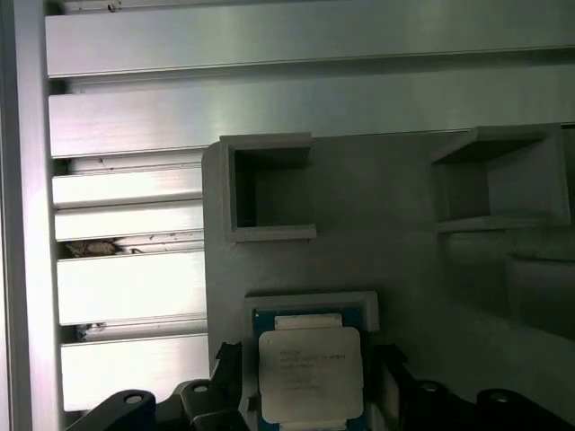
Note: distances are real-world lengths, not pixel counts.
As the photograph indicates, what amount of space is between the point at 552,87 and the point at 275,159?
0.485 feet

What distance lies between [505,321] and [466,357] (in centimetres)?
2.5

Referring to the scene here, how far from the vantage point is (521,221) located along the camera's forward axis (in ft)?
0.424

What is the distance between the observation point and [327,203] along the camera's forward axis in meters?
0.166

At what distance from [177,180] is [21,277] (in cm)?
8.7

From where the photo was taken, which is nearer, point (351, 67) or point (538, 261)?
point (538, 261)

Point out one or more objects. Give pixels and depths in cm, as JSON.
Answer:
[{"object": "cpu", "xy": [310, 372], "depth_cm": 14.6}]

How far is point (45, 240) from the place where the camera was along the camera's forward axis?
167 millimetres

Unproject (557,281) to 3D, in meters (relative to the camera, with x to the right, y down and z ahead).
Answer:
(0.107, 0.025, 0.140)

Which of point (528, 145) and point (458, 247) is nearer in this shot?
point (528, 145)

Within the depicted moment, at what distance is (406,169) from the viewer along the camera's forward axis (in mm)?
167

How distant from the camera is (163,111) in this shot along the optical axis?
0.171 metres

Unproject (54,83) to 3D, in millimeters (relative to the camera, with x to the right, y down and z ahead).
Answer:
(-114, -67, 172)

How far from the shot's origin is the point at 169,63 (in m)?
0.172

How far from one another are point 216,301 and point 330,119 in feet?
0.333

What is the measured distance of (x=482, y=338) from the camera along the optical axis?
0.165m

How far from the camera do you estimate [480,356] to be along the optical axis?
6.49 inches
